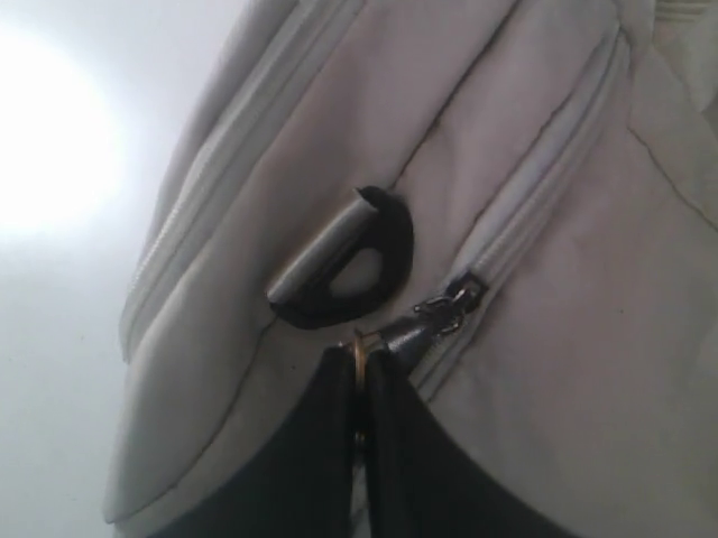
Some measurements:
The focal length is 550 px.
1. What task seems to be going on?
The gripper seems to be working the zipper on a pale fabric item.
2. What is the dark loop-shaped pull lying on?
The pale fabric
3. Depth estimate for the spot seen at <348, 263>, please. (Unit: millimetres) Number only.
157
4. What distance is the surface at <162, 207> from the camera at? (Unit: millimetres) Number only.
148
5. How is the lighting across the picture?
Uneven, with a bright glare at the upper left
